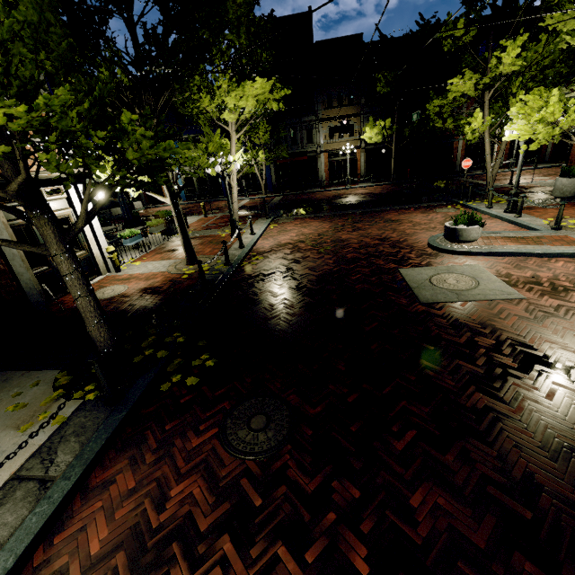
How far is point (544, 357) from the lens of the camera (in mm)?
4359

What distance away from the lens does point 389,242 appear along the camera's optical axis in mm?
10414

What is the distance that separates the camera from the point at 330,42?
84.6ft

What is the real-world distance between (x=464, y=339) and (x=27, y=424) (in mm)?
6858

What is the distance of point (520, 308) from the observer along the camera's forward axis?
5.61m

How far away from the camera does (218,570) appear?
249cm

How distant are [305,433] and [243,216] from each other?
16.7 metres

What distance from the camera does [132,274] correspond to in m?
10.0

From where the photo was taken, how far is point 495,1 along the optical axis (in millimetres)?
11500

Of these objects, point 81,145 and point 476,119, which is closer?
point 81,145

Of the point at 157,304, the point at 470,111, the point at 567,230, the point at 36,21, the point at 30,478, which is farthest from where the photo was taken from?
the point at 470,111

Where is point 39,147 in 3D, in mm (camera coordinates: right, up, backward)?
(-2549, 1439, -2961)

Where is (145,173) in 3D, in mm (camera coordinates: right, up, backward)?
(-2105, 1680, -4250)

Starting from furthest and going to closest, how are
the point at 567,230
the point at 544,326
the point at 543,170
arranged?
the point at 543,170, the point at 567,230, the point at 544,326

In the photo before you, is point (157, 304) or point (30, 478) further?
point (157, 304)

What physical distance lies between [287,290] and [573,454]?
572 centimetres

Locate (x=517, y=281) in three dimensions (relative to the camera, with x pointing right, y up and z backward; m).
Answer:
(5.29, 0.13, -6.62)

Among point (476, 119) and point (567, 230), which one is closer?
point (567, 230)

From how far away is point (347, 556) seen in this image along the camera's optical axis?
2480 mm

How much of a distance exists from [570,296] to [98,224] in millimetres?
13089

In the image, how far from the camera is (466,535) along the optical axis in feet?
8.25

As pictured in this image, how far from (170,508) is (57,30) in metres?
5.19

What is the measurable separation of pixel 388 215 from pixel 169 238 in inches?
436
